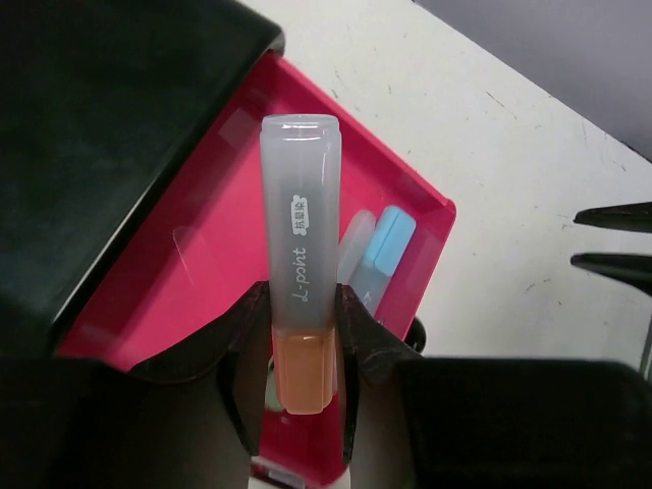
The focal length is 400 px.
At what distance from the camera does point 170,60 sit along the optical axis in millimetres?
166

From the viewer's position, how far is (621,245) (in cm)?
43.6

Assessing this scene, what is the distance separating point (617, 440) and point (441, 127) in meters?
0.426

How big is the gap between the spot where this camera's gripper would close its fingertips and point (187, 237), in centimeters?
8.4

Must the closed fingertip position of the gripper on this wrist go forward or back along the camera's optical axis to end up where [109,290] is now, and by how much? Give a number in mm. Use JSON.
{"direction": "forward", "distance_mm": 27}

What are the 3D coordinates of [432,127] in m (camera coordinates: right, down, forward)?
(0.119, -0.126, 0.415)

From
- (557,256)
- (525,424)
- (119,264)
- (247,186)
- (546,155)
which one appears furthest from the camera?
(546,155)

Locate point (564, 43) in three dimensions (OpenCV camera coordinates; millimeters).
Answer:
(284, -236, 455)

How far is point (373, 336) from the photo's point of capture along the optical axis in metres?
0.093

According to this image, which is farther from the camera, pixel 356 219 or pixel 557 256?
pixel 557 256

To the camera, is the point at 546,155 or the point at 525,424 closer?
the point at 525,424

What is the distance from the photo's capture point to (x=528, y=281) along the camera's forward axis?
0.397 metres

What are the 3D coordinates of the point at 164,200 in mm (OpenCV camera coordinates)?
(-74, -23, 192)

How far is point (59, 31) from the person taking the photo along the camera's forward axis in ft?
0.513

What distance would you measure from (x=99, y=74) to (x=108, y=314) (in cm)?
10.0

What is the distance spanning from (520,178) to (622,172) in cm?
14.7

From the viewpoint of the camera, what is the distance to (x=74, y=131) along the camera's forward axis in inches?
5.87

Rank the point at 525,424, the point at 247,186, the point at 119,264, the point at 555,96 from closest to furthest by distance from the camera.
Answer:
the point at 525,424 → the point at 119,264 → the point at 247,186 → the point at 555,96

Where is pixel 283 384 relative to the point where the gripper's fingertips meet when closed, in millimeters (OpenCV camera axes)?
(-8, 36, 7)

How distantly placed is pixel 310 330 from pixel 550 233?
1.221 ft

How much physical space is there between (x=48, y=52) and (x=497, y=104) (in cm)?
43.0

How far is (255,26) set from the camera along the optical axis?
0.183m

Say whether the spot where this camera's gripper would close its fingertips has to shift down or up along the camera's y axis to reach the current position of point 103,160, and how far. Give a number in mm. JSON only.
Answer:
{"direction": "up", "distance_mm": 50}

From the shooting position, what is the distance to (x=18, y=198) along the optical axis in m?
0.140

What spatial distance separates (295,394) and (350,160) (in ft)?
0.466

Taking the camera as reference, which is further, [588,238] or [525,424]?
[588,238]

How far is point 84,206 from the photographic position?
0.473ft
